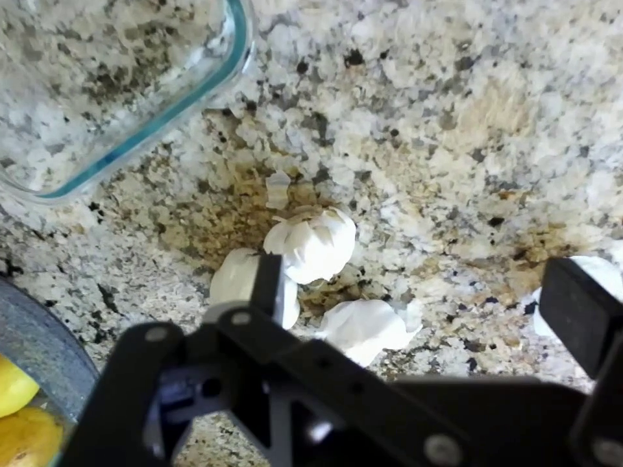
Query: distance from camera to the point at (x=440, y=305) in inches? Digits only.
Result: 12.6
Query: Please tell me the depth of the point at (x=281, y=58) as seen from the camera. I need it in inches. Digits only.
Result: 10.2
Query: Estimate depth: the point at (x=102, y=98). I need it in inches. Digits only.
Result: 11.2
Query: The point at (x=290, y=70) and the point at (x=102, y=98): distance in inches? Digits only.
Result: 4.5
